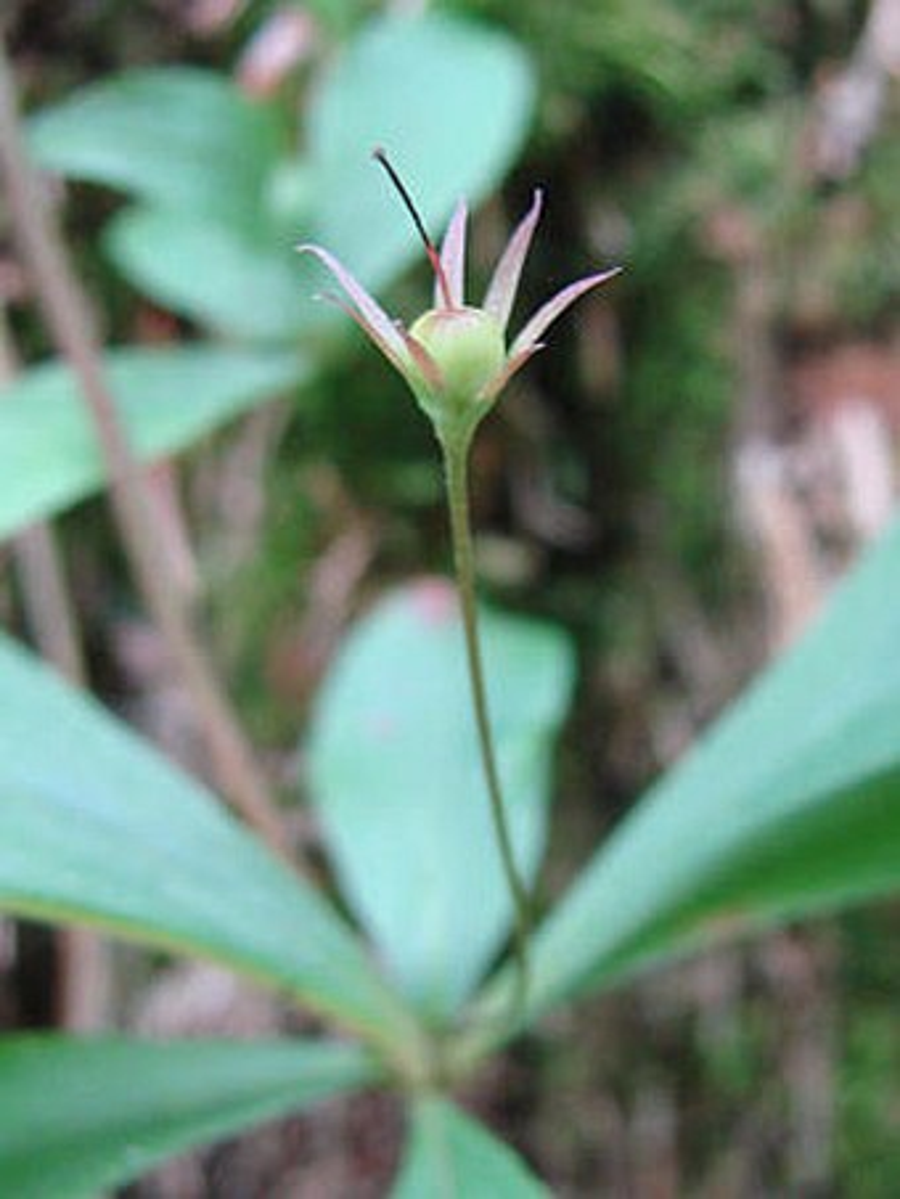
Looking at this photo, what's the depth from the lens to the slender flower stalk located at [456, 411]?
Roughly 102 mm.
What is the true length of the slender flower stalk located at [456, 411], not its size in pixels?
Roughly 34 mm.
